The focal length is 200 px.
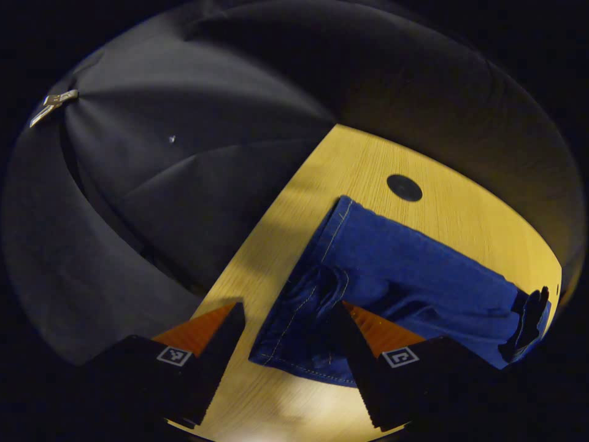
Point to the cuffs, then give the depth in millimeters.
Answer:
[331, 237], 192 millimeters

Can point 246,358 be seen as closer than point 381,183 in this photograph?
Yes

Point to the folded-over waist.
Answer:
[527,316]

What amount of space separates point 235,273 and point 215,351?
0.100 metres

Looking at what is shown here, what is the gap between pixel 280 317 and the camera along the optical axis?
0.146 m

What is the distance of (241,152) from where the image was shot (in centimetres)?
33.2

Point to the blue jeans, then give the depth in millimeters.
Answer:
[407, 276], 165 millimeters

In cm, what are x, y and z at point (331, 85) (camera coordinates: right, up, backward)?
(5.9, 24.1, -23.3)

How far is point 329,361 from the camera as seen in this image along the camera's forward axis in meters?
0.115

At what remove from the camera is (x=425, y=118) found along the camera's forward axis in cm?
21.2

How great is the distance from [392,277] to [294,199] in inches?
5.68

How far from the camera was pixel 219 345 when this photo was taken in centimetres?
8.9

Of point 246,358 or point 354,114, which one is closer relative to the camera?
point 246,358

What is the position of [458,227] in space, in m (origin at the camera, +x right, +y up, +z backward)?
(0.228, -0.009, -0.204)

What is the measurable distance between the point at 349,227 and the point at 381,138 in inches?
9.07

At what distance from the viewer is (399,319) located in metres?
0.135

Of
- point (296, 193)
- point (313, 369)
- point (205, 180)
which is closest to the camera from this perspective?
point (313, 369)

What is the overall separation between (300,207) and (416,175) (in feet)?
0.639

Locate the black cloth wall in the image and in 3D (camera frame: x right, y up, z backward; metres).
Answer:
[175, 184], at (-0.235, 0.083, -0.331)

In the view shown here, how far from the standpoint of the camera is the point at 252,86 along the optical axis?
0.792 feet

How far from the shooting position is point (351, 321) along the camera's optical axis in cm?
10.9

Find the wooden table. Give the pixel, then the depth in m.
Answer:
(450, 215), 0.214 m
